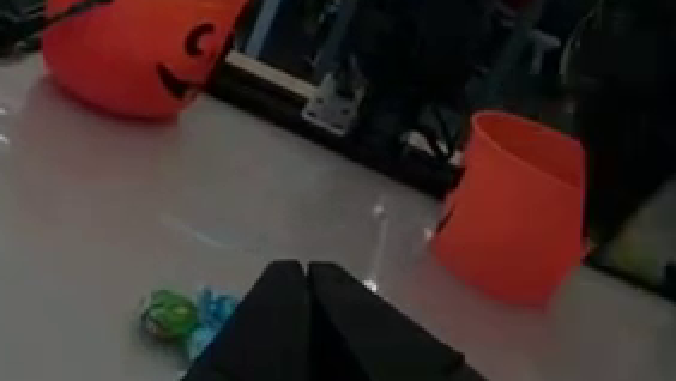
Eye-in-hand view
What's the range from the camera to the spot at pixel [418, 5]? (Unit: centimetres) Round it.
75 centimetres
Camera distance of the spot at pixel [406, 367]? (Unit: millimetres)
76 millimetres
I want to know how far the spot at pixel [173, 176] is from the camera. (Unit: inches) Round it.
24 inches
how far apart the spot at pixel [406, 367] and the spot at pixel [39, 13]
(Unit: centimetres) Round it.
71 centimetres
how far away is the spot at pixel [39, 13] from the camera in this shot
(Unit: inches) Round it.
28 inches
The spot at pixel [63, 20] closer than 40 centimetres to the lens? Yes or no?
No
